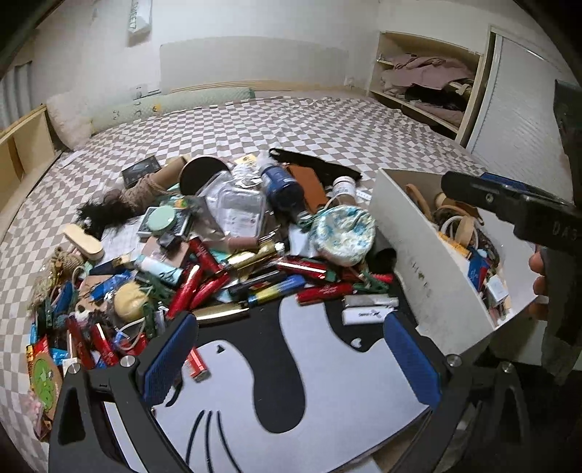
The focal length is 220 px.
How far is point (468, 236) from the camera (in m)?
0.289
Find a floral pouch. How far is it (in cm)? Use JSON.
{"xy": [341, 232], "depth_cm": 32.2}
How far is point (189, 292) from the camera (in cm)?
26.3
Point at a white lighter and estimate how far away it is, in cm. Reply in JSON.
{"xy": [367, 315], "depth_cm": 27.1}
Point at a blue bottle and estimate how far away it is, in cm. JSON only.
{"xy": [282, 185], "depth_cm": 32.3}
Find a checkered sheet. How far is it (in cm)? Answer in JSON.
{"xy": [291, 123], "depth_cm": 76.1}
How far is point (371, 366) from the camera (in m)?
0.229
